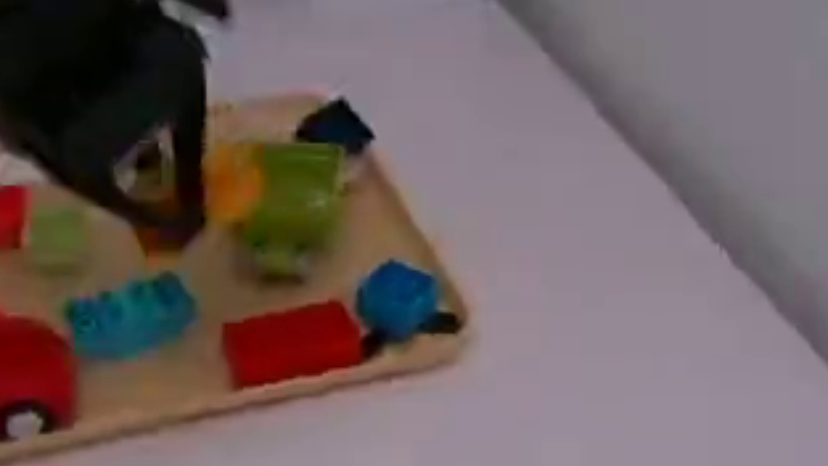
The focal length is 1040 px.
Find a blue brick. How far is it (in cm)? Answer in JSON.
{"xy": [395, 300], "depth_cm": 52.0}
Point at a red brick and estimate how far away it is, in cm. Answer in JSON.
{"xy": [289, 345], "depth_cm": 50.7}
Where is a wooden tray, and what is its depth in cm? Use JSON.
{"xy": [78, 430], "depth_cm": 47.6}
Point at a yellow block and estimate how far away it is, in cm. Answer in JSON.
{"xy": [228, 184], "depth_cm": 55.6}
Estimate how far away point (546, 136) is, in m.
0.689
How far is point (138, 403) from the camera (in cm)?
50.1
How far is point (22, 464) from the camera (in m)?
0.476
